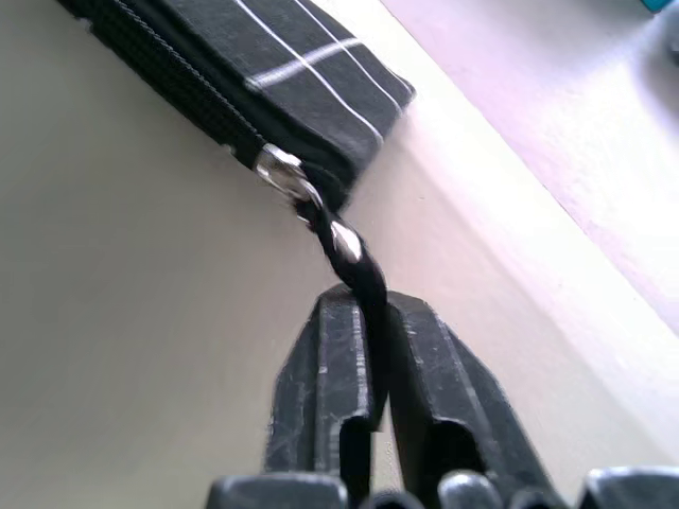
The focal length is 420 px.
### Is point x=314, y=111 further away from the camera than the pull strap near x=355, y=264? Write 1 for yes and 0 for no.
1

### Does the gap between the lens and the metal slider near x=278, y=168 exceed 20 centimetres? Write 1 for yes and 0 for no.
0

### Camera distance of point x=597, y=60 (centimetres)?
I'd estimate 25.8 centimetres.

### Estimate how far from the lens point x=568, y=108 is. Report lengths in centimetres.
Looks like 23.4 centimetres.

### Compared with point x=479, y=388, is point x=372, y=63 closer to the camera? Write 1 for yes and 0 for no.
0

